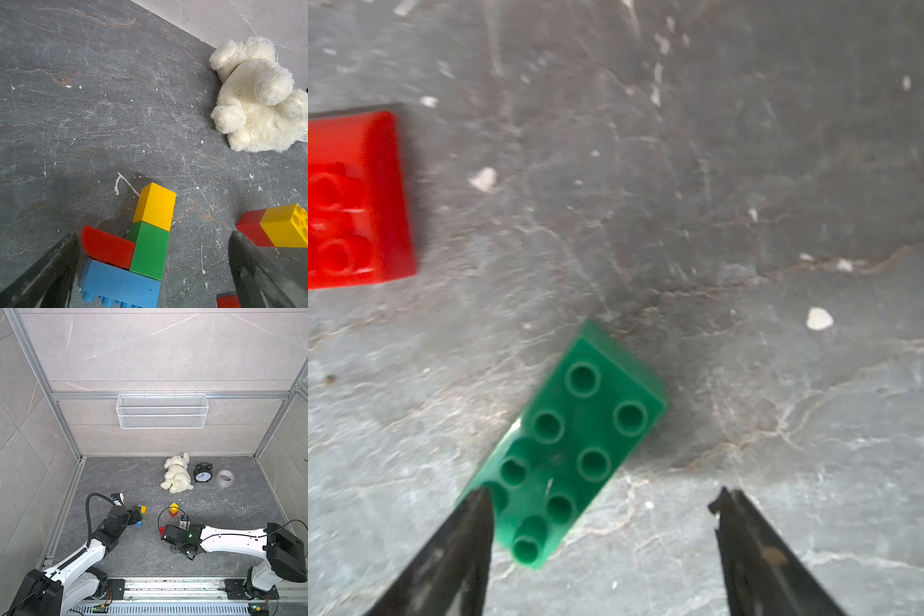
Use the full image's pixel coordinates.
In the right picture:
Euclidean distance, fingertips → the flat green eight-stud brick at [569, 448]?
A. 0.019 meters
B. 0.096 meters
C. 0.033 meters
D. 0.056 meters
A
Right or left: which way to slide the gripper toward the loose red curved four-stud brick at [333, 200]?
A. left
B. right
A
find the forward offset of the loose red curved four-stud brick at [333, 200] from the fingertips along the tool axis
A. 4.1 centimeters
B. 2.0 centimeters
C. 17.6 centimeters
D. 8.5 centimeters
A
